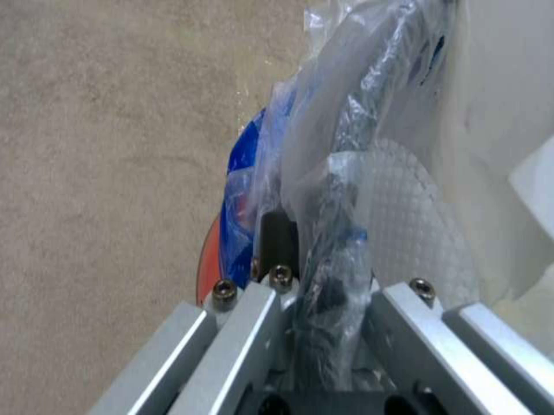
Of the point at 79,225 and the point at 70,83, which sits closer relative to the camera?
the point at 79,225

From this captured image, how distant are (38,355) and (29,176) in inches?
7.16

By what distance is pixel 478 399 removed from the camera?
2.33 inches

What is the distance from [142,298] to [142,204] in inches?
4.35

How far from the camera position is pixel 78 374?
36.0cm

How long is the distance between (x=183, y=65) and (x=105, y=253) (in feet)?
1.004

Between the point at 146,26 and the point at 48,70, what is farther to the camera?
the point at 146,26

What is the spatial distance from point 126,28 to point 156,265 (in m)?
0.340

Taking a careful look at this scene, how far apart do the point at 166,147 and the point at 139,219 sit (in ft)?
0.351

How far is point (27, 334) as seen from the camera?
35.1cm

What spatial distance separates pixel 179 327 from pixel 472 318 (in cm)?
8.2

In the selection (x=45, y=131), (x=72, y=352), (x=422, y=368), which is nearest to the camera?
(x=422, y=368)

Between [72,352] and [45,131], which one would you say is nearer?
[72,352]

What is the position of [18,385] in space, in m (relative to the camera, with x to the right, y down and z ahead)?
(-0.306, 0.161, 0.336)

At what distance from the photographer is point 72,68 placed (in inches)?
18.00

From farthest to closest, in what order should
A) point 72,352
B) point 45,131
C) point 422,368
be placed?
point 45,131, point 72,352, point 422,368

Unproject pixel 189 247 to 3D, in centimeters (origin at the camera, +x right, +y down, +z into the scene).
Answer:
(-14.2, 5.2, 46.5)

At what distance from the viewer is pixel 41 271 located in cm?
37.2

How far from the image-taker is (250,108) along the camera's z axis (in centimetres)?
60.2

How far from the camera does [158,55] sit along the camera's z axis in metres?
0.537

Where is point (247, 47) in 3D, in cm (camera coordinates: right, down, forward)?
(-6.6, -27.3, 65.0)

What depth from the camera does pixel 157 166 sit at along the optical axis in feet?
1.558

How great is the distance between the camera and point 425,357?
0.072 meters
